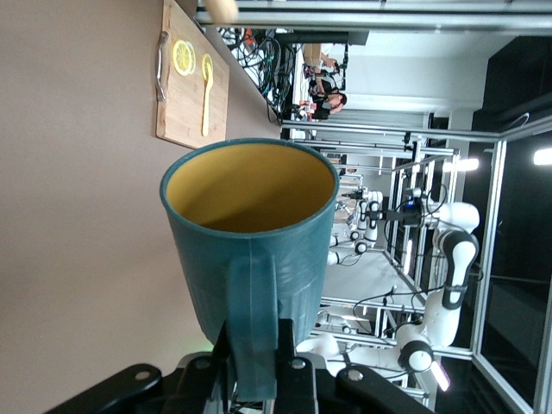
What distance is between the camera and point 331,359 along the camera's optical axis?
1205 millimetres

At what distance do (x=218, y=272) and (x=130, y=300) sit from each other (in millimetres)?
494

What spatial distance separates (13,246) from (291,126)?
5.459ft

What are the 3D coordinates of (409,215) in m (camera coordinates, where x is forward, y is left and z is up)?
(1.121, -0.439, -0.015)

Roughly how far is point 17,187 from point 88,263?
5.75 inches

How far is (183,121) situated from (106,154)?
0.704 ft

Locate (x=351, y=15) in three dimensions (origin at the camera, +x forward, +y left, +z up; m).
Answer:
(0.643, -0.141, 0.377)

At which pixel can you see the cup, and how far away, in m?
(251,242), 0.122 m

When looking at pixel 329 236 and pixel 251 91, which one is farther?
pixel 251 91

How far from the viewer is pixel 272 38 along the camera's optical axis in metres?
1.369

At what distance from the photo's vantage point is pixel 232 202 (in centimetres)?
19.2

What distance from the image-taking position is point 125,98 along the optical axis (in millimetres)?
496

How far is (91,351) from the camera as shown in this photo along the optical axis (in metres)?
0.470

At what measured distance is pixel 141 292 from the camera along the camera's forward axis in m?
0.589

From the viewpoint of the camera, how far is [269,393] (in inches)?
5.62

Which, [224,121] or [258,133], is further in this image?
[258,133]

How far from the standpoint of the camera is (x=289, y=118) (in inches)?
80.98

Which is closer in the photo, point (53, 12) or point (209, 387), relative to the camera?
point (209, 387)
